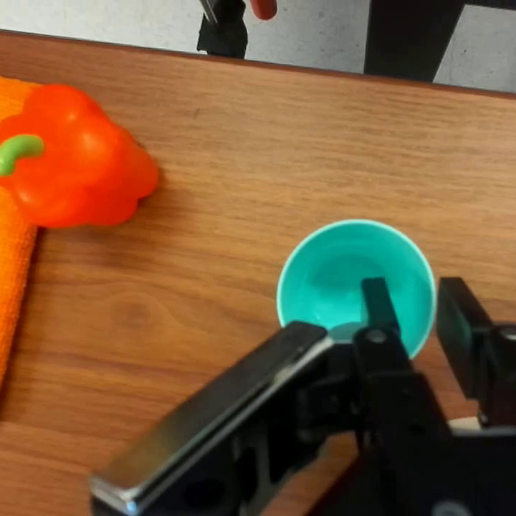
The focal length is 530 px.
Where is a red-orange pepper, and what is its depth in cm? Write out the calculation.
Pixel: (71, 163)
Edges: (21, 211), (113, 123)
Size in pixels = √((113 - 21)² + (211 - 123)²) = 127 px
Actual size ≈ 4.6 cm
Distance = focal length × actual size / size in pixels = 530 × 4.6 / 127 = 19.2 cm
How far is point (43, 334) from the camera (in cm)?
24.0
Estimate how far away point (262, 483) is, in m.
0.086
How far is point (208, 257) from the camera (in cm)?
24.0
